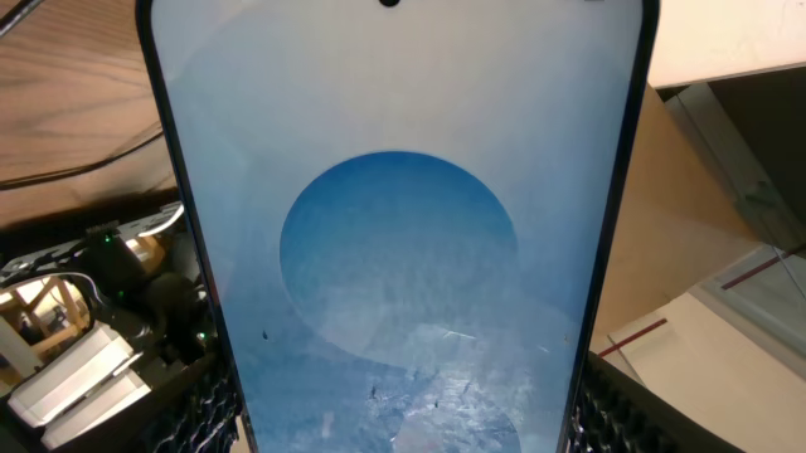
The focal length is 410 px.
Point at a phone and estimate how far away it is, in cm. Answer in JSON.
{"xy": [401, 132], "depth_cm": 6.9}
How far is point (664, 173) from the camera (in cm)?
84.7
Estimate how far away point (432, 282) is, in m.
0.080
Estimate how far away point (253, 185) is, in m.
0.074
